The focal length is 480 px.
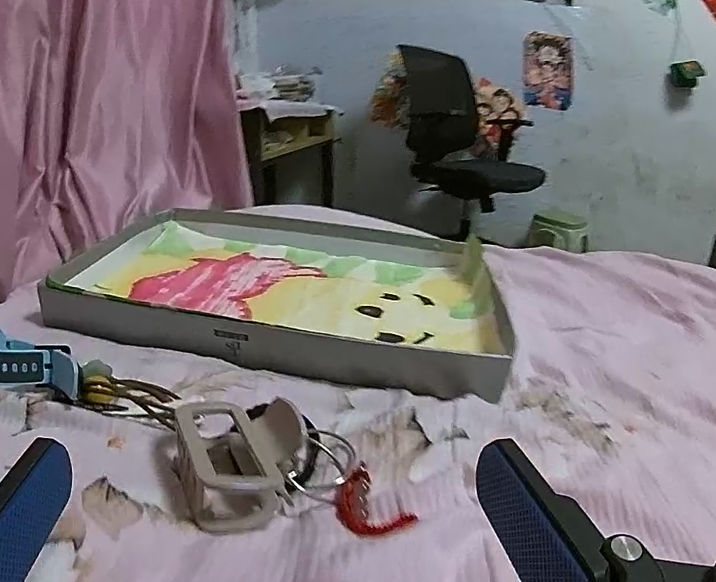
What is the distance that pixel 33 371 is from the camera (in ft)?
0.705

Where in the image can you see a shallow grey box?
(344, 365)

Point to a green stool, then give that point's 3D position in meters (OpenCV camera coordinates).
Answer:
(557, 231), at (0.901, -0.265, 2.009)

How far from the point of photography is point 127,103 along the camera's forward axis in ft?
3.209

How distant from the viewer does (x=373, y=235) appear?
20.85 inches

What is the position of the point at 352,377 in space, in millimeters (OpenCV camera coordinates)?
(-3, 54, 301)

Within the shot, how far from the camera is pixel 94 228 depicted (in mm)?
833

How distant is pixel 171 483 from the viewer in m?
0.190

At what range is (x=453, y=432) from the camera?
0.866ft

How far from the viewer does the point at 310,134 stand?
195.4 cm

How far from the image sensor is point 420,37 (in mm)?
2046

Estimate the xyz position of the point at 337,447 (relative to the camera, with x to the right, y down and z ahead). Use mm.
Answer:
(-9, 84, 249)

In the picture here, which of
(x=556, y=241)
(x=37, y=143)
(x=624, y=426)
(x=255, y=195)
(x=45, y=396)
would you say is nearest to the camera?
(x=45, y=396)

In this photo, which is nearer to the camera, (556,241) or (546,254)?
(546,254)

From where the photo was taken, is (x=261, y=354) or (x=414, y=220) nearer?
(x=261, y=354)

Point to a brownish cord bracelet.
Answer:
(117, 390)

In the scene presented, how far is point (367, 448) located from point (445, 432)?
48 millimetres

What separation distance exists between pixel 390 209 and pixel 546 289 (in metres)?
1.883

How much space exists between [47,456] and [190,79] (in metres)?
1.203

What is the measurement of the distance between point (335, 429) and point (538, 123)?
222.1 centimetres
